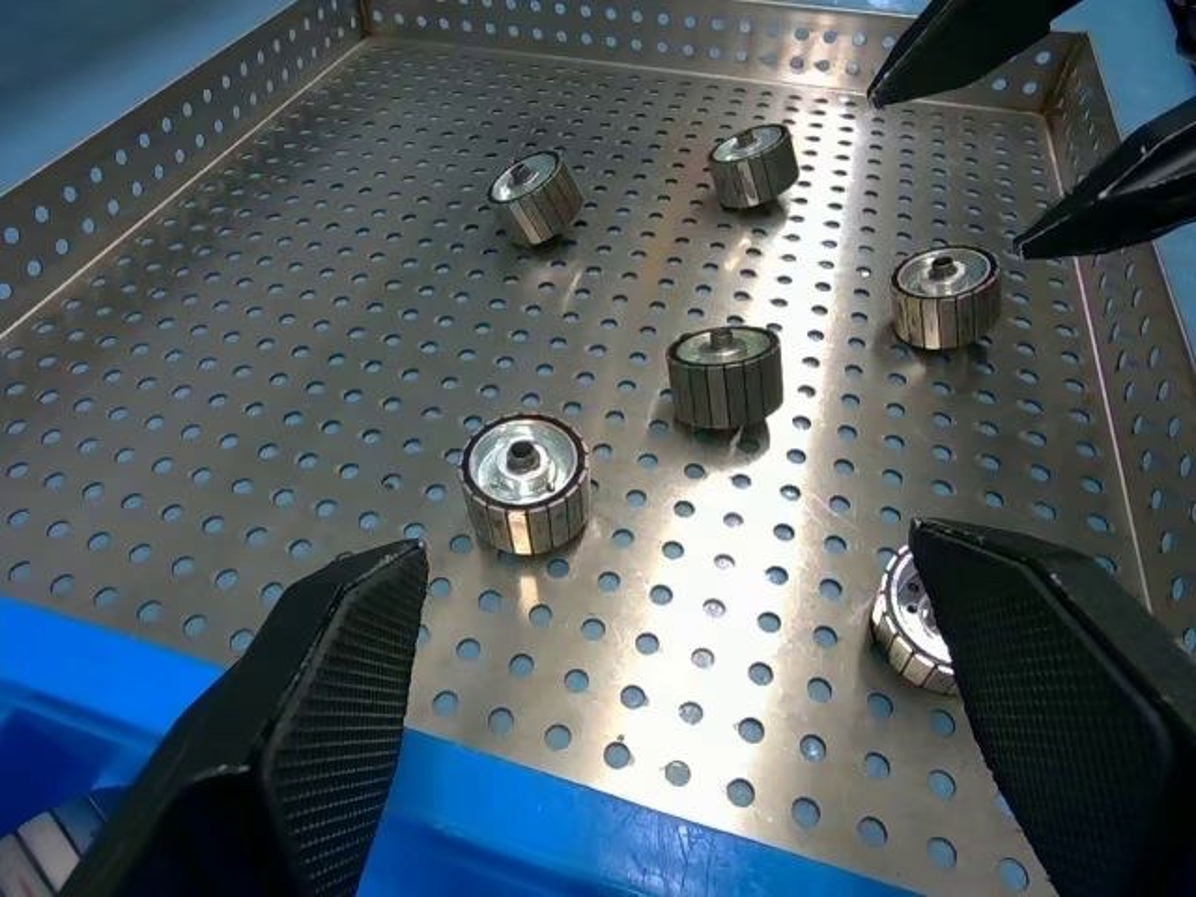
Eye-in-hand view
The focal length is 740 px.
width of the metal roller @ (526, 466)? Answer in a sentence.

The true width of the metal roller @ (526, 466) is 36 millimeters.

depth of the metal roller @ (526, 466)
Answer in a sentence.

In this image, the depth of the metal roller @ (526, 466) is roughly 210 millimeters.

